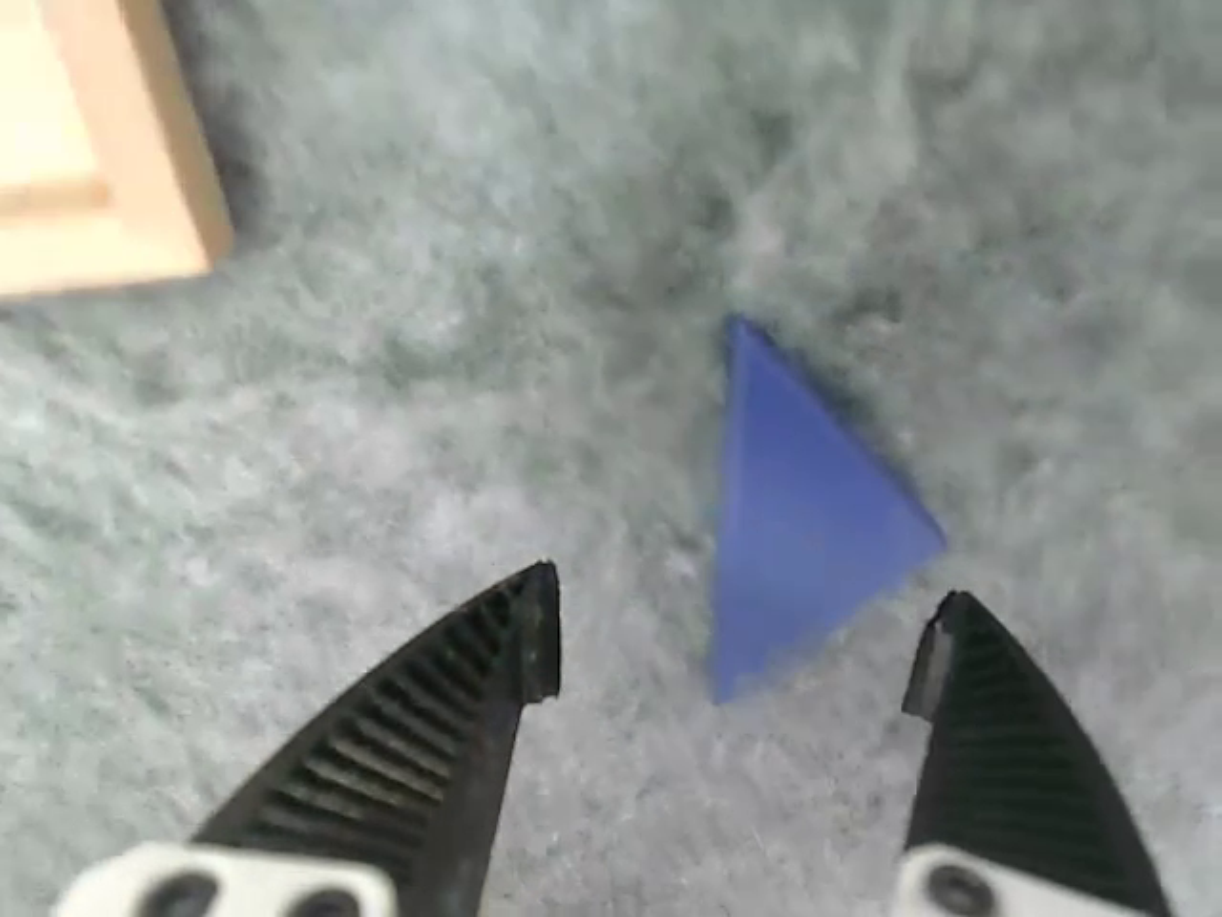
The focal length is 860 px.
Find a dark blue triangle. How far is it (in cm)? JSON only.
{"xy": [802, 505], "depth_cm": 13.8}
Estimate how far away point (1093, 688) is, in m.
0.15
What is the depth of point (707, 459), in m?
0.14
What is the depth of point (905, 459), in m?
0.14
